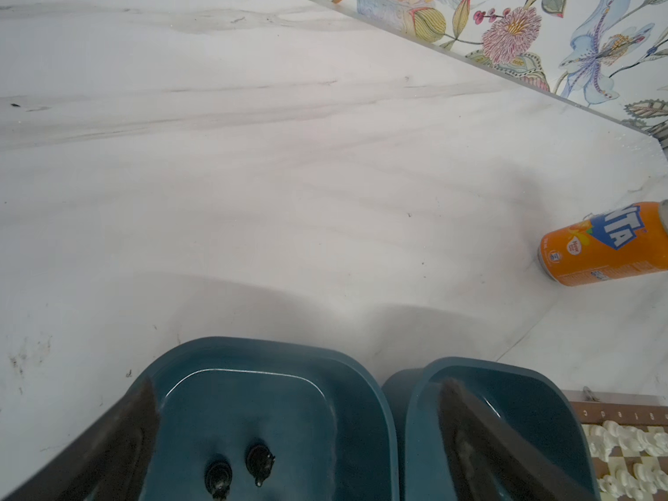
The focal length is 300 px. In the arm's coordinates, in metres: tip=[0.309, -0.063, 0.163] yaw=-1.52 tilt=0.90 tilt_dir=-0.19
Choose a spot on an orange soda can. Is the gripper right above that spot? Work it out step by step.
Orange soda can: pixel (618, 246)
Spot straight below the gripper: (237, 378)
Offset right in the image ~ 0.364 m
Offset up in the image ~ 0.110 m
Image right, in the arm's axes = (cos(yaw), sin(yaw)) = (cos(-1.52), sin(-1.52)) = (0.051, -0.999)
Image up, in the arm's axes = (-sin(yaw), cos(yaw)) = (0.999, 0.051)
Move = offset right * image right + offset up * image up = 0.364 * (0.051, -0.999) + 0.110 * (0.999, 0.051) = (0.128, -0.358) m
Goal = tip + move = (0.309, -0.063) + (0.128, -0.358) = (0.437, -0.421) m
Length of the move = sqrt(0.128**2 + (-0.358)**2) = 0.380 m
Lined up (within 0.02 m)? 0.380 >= 0.02, so no
